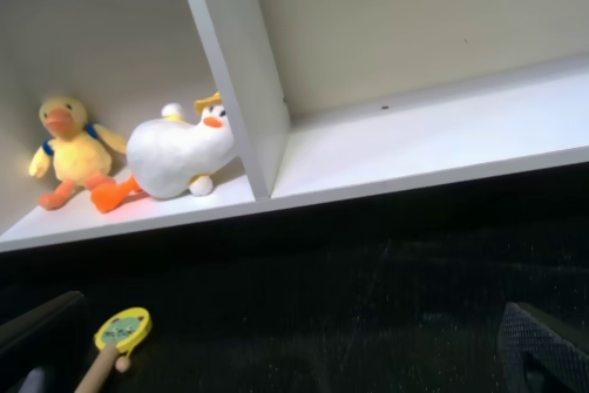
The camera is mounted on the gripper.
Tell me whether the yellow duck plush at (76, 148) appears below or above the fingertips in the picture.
above
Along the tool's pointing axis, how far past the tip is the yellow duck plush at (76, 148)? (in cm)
34.0 centimeters
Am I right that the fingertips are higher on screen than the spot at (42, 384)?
yes
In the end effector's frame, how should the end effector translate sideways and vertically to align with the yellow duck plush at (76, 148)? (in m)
0.238 meters to the left, 0.102 meters down
